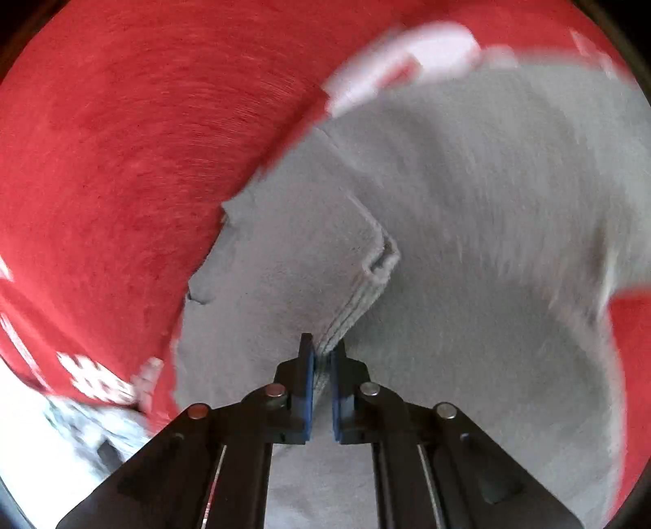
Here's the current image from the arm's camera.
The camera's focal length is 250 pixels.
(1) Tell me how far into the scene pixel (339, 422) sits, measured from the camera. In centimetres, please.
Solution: about 7.2 cm
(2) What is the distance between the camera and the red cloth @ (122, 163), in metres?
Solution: about 0.116 m
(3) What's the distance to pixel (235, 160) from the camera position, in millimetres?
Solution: about 176 mm
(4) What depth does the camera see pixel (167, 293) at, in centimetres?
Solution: about 25.8 cm
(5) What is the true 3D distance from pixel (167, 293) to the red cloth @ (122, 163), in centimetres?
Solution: about 17.9 cm
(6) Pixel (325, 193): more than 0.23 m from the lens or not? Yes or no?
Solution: no
